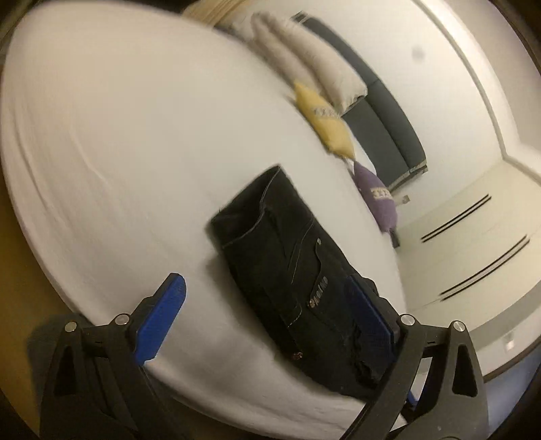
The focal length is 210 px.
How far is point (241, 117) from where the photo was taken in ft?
1.527

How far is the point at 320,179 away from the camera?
648mm

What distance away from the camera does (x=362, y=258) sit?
1.982 feet

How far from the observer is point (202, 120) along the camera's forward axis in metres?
0.343

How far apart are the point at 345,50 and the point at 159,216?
7.231 feet

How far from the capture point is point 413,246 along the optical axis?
201.5cm

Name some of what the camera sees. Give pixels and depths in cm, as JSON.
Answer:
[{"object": "purple cushion", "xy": [377, 200], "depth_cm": 107.1}, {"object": "dark headboard", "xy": [389, 125], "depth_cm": 164.0}, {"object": "white bed", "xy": [118, 152], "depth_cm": 18.7}, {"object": "yellow cushion", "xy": [325, 122], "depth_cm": 98.1}]

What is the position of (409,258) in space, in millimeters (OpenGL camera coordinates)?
(1610, -438, -1961)

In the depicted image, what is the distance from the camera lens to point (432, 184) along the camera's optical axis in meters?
1.871

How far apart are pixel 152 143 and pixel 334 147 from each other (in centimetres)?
88.6

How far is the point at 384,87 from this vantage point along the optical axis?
1.517 meters

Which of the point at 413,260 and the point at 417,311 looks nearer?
the point at 417,311

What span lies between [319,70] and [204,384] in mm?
1632

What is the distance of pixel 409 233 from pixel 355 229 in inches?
83.91

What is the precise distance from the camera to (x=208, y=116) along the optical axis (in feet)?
1.187

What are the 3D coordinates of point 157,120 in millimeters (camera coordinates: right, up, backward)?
(-164, 147, -255)

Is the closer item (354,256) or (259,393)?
(259,393)

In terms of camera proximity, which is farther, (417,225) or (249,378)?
(417,225)
